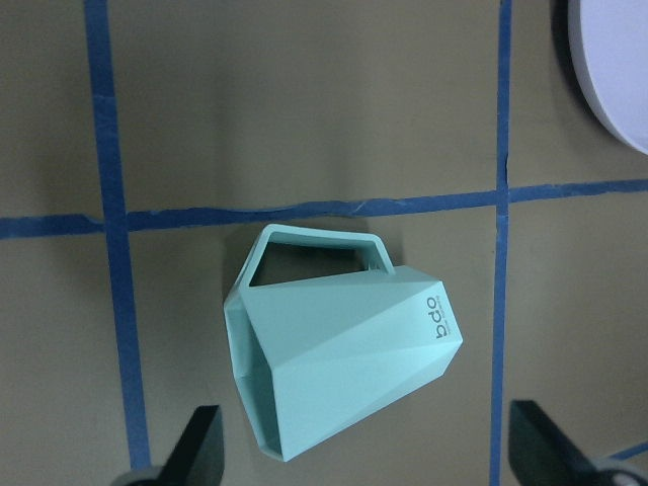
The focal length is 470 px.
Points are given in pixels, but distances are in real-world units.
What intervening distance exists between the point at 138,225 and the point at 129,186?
1.9 cm

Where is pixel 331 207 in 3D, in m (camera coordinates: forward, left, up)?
(0.274, -0.003, 0.022)

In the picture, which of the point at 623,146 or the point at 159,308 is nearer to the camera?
the point at 159,308

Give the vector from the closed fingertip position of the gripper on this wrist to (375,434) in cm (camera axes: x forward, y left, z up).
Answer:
(15.0, -2.0, -6.8)

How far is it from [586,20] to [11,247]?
1.213 ft

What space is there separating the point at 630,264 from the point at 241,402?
1.072 feet

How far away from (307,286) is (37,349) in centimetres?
13.3

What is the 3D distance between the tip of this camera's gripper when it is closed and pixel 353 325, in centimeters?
6.1

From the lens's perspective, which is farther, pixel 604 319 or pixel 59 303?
pixel 604 319

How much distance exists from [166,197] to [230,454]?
0.495ft

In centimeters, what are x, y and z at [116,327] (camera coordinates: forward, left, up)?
(23.9, 10.7, -4.2)

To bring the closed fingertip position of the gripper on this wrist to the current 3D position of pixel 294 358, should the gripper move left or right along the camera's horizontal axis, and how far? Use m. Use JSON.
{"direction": "left", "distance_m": 0.026}

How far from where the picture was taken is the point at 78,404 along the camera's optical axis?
9.31 inches

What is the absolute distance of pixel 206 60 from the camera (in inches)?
9.32

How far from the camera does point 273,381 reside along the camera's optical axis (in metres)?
0.193

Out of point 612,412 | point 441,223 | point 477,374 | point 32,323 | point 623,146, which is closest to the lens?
point 32,323

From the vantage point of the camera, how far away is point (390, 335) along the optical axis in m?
0.224

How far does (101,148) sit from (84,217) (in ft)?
0.112

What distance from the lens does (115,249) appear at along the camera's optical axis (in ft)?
0.765

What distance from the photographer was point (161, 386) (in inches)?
9.89

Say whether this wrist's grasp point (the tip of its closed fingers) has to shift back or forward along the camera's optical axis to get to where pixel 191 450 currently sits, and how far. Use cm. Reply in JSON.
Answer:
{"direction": "back", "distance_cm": 4.2}

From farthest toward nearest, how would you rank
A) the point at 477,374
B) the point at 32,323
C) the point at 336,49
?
the point at 477,374 → the point at 336,49 → the point at 32,323

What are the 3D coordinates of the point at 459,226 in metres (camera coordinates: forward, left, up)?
(0.312, -0.088, 0.012)

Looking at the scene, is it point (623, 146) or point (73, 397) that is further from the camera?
point (623, 146)

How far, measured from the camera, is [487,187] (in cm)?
31.6

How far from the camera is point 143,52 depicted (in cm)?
22.5

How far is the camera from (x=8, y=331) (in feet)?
0.722
